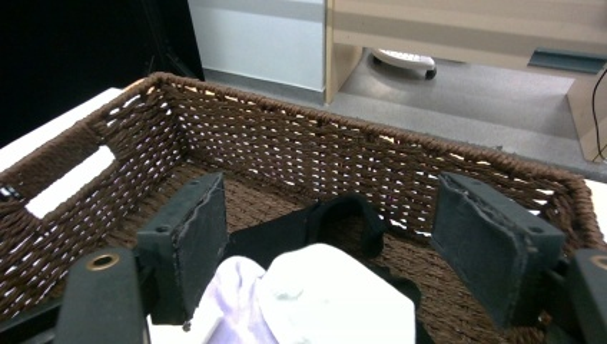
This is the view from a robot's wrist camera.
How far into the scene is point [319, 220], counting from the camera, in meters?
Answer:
Its depth is about 0.268 m.
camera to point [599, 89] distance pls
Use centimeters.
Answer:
Its depth is about 120.9 cm.
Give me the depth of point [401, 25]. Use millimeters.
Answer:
It's 1256 mm away.
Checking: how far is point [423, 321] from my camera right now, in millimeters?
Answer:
Estimated at 251 mm.
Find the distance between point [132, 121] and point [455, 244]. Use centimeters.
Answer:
Around 31.6 cm, point to point.
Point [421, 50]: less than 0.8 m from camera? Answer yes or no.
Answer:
no
